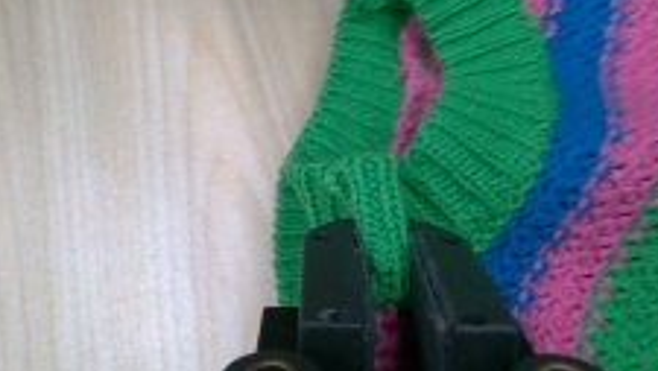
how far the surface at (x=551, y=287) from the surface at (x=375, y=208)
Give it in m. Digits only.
0.032

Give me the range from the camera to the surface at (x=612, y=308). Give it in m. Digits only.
0.099

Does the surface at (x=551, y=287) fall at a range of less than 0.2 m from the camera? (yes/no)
yes

